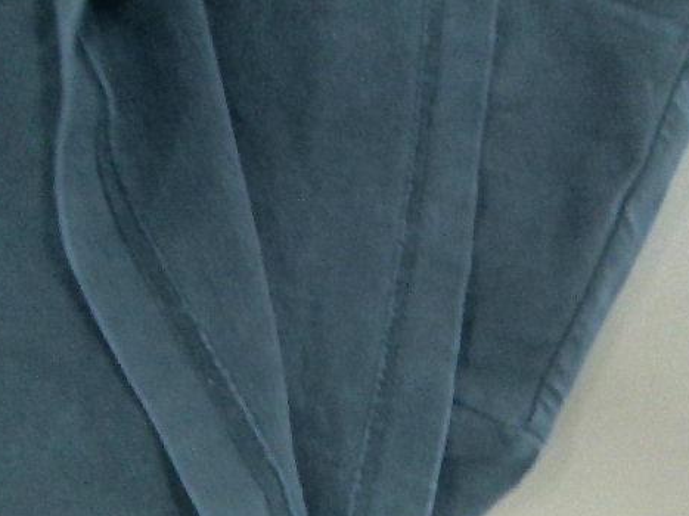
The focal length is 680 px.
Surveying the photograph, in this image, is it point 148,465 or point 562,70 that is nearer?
point 148,465

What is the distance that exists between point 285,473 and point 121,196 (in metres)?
0.09

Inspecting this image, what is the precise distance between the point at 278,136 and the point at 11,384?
0.10 metres

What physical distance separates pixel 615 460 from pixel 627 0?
0.14 m

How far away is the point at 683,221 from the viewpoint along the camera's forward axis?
217 millimetres

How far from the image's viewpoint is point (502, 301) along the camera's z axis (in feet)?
0.67

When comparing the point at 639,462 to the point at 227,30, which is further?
the point at 639,462

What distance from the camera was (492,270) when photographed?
204 mm

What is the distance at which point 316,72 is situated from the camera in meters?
0.20

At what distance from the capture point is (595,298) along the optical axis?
8.23 inches

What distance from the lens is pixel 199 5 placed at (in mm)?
192

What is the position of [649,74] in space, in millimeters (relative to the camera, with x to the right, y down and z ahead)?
(92, -55, 207)

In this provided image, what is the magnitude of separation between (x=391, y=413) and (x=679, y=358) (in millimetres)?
96

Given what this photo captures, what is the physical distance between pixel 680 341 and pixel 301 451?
0.409ft

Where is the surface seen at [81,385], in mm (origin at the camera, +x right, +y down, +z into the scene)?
(-71, 35, 183)

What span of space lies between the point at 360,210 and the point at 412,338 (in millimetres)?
40

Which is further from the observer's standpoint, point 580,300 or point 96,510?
point 580,300

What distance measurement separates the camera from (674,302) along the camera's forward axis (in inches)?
8.55

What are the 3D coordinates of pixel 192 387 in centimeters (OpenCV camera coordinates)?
(-4.2, 3.5, 18.6)

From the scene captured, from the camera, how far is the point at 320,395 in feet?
0.64

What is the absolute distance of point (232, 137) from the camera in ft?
0.63
